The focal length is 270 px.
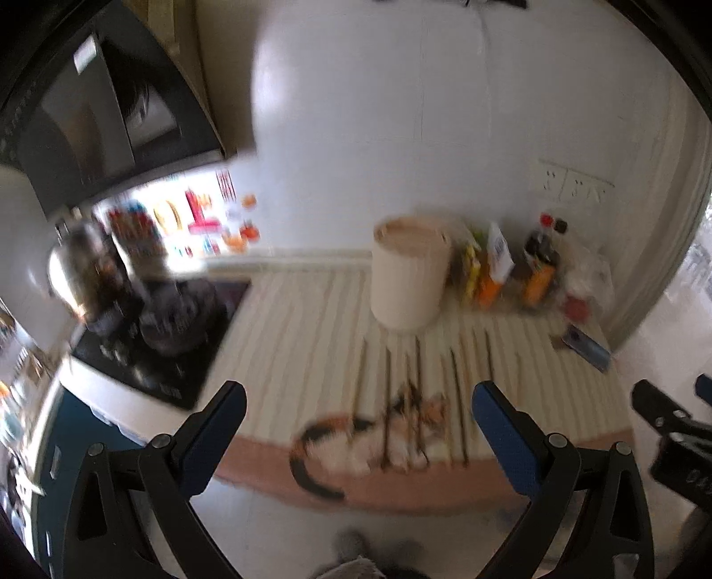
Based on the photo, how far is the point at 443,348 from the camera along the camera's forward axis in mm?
506

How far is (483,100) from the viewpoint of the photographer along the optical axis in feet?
1.175

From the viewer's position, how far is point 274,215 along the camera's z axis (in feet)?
1.967

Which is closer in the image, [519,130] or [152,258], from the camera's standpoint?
[519,130]

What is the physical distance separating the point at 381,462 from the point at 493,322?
0.371m

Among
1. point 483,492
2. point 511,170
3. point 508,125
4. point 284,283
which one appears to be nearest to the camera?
point 483,492

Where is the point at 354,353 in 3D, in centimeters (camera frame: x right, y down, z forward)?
(-0.7, 9.8, 51.1)

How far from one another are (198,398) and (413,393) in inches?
16.13

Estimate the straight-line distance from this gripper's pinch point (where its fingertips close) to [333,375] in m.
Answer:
0.367

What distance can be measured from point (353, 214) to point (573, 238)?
51.6cm

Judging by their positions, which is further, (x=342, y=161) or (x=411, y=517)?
(x=342, y=161)

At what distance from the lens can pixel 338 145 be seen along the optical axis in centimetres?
47.0

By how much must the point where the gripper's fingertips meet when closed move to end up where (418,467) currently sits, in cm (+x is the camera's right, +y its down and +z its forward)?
(9.3, 22.0, 22.6)

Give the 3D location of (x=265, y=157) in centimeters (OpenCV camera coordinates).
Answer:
(-19.6, -30.4, 49.7)

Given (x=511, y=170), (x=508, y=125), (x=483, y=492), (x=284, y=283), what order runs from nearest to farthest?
1. (x=483, y=492)
2. (x=508, y=125)
3. (x=511, y=170)
4. (x=284, y=283)

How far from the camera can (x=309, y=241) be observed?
0.645m

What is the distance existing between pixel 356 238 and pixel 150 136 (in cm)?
53.6

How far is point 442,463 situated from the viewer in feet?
1.173

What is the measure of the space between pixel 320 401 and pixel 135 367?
47.7cm

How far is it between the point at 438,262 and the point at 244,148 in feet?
1.503

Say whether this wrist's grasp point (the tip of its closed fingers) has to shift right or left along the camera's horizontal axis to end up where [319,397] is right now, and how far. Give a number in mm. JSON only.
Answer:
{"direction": "left", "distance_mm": 67}

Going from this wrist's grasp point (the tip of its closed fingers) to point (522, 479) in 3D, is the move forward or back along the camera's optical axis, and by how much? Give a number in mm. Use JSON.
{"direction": "back", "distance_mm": 67}

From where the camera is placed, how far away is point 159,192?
0.560 metres

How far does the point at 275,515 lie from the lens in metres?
0.315

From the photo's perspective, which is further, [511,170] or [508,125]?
[511,170]

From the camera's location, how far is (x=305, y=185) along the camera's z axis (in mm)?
540

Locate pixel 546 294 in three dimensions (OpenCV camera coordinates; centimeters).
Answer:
(42.2, -1.6, 50.6)
